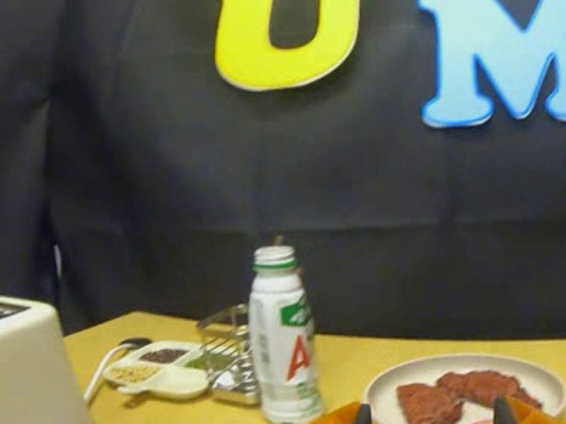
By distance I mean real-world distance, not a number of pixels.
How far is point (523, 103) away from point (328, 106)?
31.7cm

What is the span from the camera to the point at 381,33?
0.72 m

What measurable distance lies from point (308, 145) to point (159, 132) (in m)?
0.30

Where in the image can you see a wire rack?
(228, 348)

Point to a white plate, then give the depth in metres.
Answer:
(536, 384), 0.392 metres

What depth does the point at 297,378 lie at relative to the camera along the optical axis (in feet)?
1.39

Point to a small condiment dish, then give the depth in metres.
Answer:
[156, 367], 0.556 metres

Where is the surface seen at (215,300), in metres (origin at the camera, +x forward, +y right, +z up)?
(0.827, -0.130, -0.180)

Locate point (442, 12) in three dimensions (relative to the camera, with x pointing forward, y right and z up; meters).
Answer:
(0.677, 0.244, 0.391)

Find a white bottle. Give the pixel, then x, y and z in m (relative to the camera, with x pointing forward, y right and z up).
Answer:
[284, 338], at (0.418, -0.004, -0.134)

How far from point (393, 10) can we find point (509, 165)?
36.8 cm

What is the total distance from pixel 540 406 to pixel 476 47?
2.012 ft

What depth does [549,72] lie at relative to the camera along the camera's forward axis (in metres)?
0.61

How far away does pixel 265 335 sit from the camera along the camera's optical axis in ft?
1.38

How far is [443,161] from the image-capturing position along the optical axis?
0.69m

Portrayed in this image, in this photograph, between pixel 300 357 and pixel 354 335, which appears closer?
pixel 300 357

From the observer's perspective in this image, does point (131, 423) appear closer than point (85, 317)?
Yes

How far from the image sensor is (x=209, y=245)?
0.82 meters

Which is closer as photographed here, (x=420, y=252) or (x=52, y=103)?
(x=420, y=252)

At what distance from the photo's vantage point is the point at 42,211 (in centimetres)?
94.4

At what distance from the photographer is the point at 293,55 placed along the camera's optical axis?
77.0cm
